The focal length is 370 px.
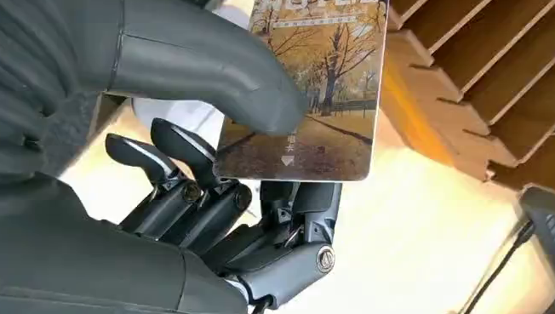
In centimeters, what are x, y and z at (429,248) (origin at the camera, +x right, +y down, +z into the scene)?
(16.3, 9.9, 38.0)

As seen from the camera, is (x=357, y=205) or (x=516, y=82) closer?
(x=516, y=82)

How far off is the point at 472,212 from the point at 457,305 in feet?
0.434

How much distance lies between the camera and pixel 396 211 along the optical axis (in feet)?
1.118

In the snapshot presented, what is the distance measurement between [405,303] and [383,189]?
15.7 cm

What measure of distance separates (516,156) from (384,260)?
0.184 meters

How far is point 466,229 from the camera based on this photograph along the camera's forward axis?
0.398 meters

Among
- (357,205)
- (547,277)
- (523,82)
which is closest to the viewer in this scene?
(523,82)

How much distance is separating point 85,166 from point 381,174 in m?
0.226

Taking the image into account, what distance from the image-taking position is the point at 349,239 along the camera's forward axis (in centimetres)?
32.7

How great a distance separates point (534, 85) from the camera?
232 millimetres

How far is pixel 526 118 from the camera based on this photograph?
0.220 meters

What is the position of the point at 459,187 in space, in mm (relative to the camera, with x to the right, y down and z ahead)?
(189, 32, 370)

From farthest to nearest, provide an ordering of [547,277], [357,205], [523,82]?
[547,277]
[357,205]
[523,82]

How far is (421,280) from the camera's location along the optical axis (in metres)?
0.392

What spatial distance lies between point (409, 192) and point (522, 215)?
8.31 inches

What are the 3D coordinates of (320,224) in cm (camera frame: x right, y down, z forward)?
(1.6, 2.4, 13.0)

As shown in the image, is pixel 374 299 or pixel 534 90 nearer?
pixel 534 90

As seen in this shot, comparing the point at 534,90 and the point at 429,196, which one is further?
the point at 429,196

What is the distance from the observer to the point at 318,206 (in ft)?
0.428

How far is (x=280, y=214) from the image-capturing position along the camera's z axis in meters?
0.135

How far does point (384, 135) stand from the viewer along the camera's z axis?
30.7 centimetres

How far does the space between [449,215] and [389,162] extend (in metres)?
0.119
